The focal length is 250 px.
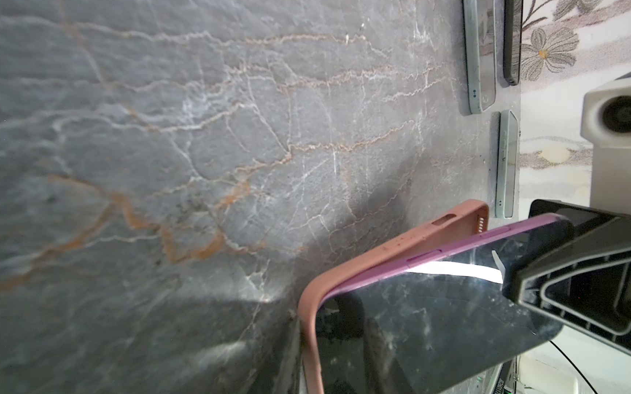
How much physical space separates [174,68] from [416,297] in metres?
0.12

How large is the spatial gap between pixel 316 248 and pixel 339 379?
0.05 metres

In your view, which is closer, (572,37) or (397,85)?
(397,85)

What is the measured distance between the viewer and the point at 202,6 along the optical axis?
7.2 centimetres

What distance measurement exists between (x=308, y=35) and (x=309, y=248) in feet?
0.27

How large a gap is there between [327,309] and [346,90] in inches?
3.57

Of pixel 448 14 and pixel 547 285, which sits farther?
pixel 448 14

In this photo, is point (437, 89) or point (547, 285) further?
point (437, 89)

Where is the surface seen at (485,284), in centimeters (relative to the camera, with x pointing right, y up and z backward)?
(8.2, -3.9, -11.4)

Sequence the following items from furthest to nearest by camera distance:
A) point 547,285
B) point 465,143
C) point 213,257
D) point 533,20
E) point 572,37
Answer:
1. point 533,20
2. point 572,37
3. point 465,143
4. point 547,285
5. point 213,257

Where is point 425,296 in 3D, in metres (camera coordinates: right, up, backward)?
(0.048, -0.040, -0.104)

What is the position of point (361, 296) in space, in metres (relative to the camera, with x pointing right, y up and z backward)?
(0.018, -0.036, -0.096)

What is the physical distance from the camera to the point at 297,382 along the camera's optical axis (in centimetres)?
6.5

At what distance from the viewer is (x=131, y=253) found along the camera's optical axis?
0.215ft

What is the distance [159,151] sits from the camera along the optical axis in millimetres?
68

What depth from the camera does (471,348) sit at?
0.12 meters

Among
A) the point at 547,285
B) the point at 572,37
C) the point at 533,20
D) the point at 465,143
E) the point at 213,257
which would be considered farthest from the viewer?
the point at 533,20

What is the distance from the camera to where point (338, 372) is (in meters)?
0.07

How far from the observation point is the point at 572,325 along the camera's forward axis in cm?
12.1

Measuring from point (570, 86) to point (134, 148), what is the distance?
2.399ft

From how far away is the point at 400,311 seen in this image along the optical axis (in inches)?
4.02

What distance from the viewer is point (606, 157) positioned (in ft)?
0.47

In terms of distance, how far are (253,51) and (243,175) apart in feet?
0.13
